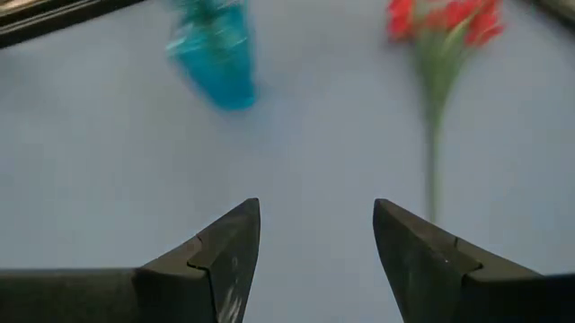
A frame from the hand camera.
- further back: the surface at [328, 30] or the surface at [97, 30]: the surface at [97, 30]
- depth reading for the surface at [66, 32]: 18.3 inches
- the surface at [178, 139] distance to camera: 12.9 inches
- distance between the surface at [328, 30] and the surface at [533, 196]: 11.3 inches
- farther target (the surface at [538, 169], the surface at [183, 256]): the surface at [538, 169]
